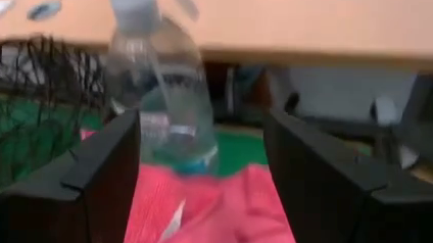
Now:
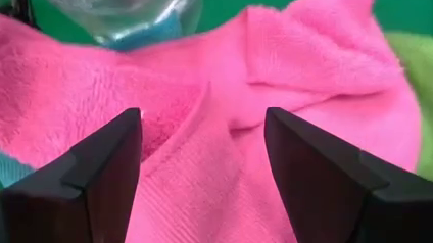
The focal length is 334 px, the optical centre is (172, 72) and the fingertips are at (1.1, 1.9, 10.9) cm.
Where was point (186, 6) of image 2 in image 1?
[211, 159]
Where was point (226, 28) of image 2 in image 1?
[234, 176]
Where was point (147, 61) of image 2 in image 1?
[189, 182]
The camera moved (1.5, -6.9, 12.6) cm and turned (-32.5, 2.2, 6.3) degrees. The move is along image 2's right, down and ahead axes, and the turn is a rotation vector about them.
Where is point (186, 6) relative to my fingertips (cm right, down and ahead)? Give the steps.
In image 1: (211, 159)
Lens distortion: small
Corrected for the turn = (211, 159) rotated by (32.5, -2.2, -6.3) degrees = (197, -40)
Parallax in y = -40 − 6 = -46 px
Pixels from centre = -40 − 72 = -112 px
Depth = (focal length × move down − pixels from centre × move ahead) ÷ parallax = (334 × (-6.9) − (-112) × 12.6) ÷ (-46) = (-2304.6 − (-1411.2)) ÷ (-46) = -893.4 ÷ (-46) = 19.4 cm
Right of the camera = (x − centre x) × depth ÷ focal length = (186 − 172) × 19.4 ÷ 334 = 0.8 cm
Down from the camera = (y − centre y) × depth ÷ focal length = (6 − 72) × 19.4 ÷ 334 = -3.8 cm
Offset = (right, down, depth) − fingertips = (0.8, -3.8, 19.4) − (1.1, 1.9, 10.9) = (-0.3, -5.7, 8.5) cm
Between the fingers? no
